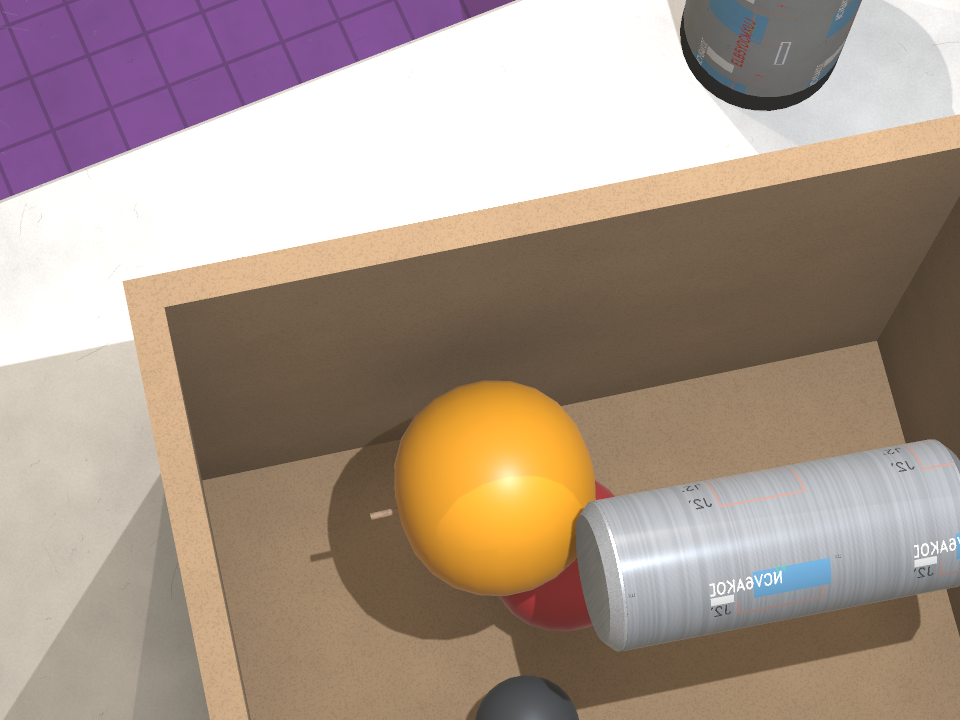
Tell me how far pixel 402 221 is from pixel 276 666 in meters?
0.19

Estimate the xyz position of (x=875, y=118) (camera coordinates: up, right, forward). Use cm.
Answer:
(10.0, 16.4, 116.8)

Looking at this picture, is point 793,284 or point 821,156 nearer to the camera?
point 821,156

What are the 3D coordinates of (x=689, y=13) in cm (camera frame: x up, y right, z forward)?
(14.1, 8.5, 114.4)

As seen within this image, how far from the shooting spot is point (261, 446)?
1081 mm

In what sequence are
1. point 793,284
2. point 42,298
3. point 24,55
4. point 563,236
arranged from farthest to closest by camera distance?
point 24,55, point 42,298, point 793,284, point 563,236

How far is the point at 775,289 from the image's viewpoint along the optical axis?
1035 millimetres

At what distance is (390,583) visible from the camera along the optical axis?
3.604ft

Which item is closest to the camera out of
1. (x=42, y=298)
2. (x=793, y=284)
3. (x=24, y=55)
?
(x=793, y=284)

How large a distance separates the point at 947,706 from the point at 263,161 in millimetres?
351

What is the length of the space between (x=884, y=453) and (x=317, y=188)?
11.17 inches

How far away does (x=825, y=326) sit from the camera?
109.8cm

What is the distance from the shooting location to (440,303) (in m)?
0.96

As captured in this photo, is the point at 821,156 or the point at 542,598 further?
the point at 542,598

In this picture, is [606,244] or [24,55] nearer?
[606,244]

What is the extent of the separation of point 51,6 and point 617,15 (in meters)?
0.74

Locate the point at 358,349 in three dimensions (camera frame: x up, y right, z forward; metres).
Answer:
(0.004, -0.043, 0.990)

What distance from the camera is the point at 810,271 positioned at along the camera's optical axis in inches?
40.30

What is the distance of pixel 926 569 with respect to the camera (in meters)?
0.97

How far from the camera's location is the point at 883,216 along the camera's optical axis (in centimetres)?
98.0

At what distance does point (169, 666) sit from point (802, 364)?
28.0 centimetres

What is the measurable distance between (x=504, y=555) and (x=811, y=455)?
18.7 cm

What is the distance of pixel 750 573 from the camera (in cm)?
96.0
